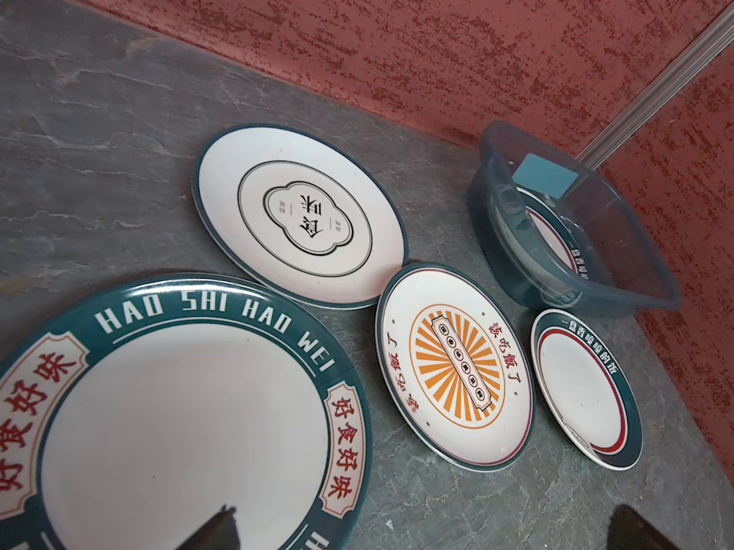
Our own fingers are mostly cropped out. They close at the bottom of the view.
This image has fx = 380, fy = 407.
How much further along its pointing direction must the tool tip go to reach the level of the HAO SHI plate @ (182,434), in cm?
9.3 cm

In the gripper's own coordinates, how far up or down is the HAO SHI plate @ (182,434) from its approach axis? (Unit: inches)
down by 2.2 in

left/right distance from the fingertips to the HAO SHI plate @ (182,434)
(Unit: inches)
left by 5.0 in

